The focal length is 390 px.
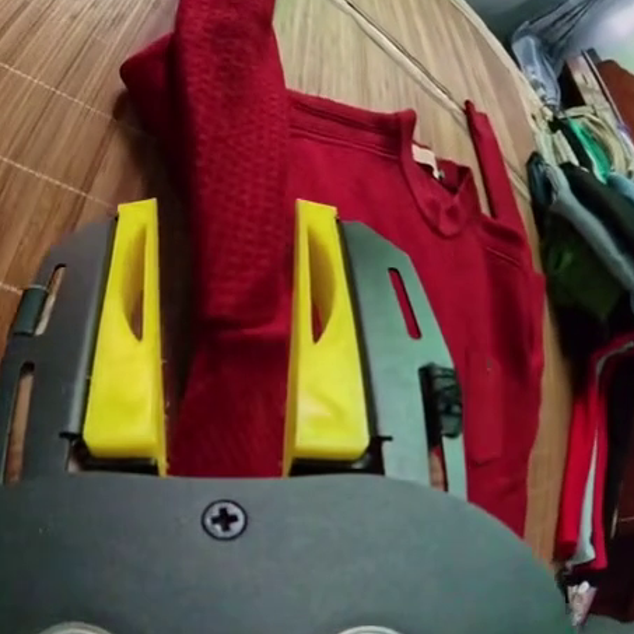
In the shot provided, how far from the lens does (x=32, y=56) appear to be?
145mm

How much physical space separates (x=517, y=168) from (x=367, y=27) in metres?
0.519

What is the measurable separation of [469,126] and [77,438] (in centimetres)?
74.1

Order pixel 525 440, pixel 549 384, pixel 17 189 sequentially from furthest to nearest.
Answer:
pixel 549 384 > pixel 525 440 > pixel 17 189

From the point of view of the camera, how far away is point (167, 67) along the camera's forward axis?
174 mm

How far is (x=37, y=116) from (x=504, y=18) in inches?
92.83

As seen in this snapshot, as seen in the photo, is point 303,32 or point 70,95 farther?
point 303,32

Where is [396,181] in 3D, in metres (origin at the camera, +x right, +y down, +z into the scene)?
(0.083, -0.129, 0.375)

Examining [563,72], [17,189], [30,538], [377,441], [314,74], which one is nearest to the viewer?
[30,538]

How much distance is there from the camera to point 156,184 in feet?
0.647

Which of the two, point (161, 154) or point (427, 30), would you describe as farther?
point (427, 30)

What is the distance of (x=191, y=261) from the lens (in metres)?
0.205

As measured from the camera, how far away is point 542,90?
1.394m

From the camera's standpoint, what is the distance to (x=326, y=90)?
1.152ft

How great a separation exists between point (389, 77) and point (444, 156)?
0.445 ft

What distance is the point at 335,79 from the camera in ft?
1.200

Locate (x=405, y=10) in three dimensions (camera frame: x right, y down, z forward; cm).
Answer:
(19.6, -54.2, 58.0)

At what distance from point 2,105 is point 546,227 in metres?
0.866

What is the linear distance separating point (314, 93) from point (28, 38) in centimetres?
26.1

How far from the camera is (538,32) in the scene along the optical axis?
1.592 m

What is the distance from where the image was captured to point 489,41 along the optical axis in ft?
3.483

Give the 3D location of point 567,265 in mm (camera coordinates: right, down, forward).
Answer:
(497, -72, 710)
